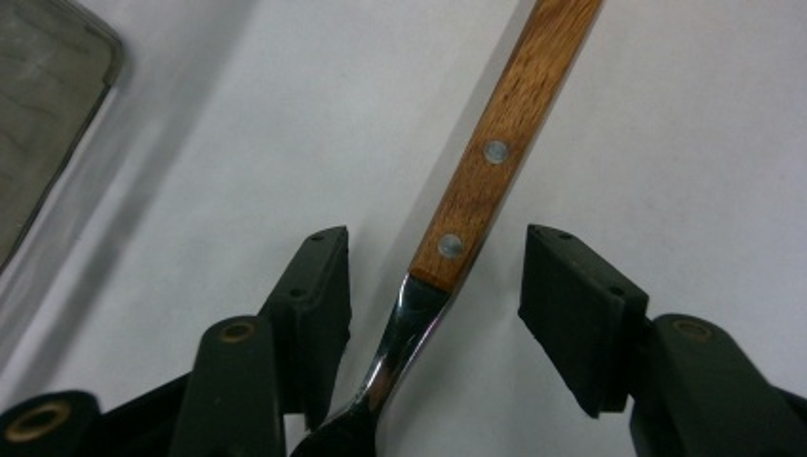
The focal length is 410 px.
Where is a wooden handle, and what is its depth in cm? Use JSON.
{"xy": [562, 18], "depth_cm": 10.9}
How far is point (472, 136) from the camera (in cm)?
10.8
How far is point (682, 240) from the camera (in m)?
0.117
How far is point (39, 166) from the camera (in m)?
0.105
